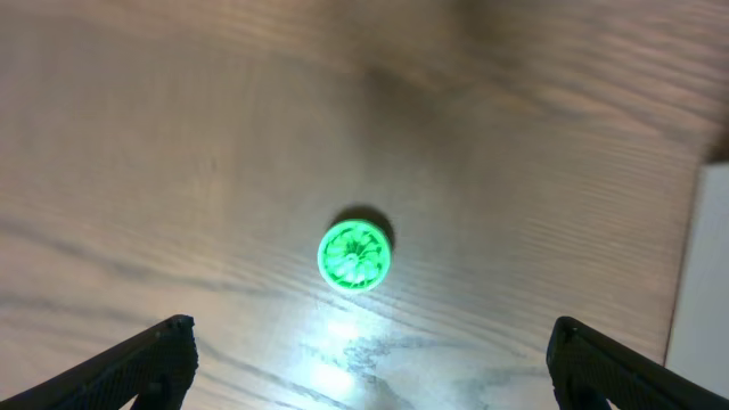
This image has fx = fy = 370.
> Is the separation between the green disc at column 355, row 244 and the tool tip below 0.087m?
No.
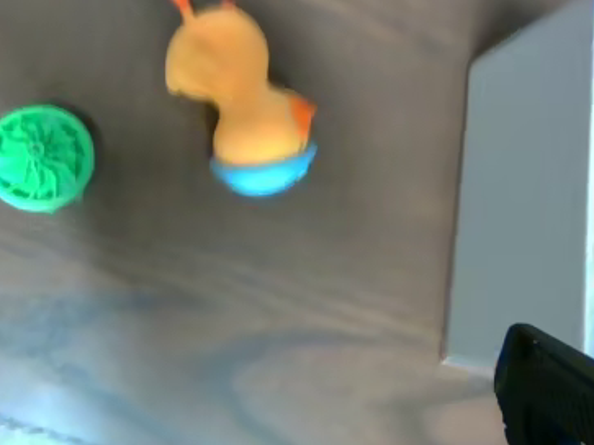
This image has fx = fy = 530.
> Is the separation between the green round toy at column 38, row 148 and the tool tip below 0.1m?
No.
